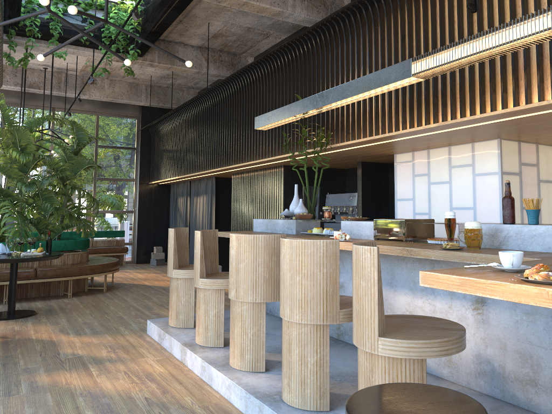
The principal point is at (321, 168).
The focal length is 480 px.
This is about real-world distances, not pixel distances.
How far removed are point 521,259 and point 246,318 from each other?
2.22 metres

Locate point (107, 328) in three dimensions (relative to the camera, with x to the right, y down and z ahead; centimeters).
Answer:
(-238, 177, 530)

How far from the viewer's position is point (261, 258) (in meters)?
3.44

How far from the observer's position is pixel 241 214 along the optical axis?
8.82m

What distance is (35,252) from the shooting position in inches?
242

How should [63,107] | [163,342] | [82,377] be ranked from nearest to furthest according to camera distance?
[82,377], [163,342], [63,107]

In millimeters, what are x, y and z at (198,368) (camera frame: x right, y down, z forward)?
(-967, 1571, 3755)

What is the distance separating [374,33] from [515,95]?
189 cm

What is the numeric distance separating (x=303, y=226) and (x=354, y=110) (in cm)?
142

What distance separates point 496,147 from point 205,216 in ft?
22.5

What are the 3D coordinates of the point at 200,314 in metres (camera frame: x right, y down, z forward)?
(-1.04, 1.25, 4.11)

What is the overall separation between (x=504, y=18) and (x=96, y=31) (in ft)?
21.7

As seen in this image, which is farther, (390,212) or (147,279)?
(147,279)

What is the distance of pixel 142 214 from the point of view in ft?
40.0

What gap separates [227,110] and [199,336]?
488 cm

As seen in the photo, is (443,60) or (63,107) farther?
(63,107)

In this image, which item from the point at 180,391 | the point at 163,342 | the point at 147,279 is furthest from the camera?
the point at 147,279

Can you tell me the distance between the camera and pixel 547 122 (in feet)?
13.1

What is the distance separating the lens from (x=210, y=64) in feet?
30.4

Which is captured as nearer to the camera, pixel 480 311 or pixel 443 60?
pixel 480 311

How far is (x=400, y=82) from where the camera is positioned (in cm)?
382

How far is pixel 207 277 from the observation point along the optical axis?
4.14m

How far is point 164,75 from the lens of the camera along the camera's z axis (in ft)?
36.4
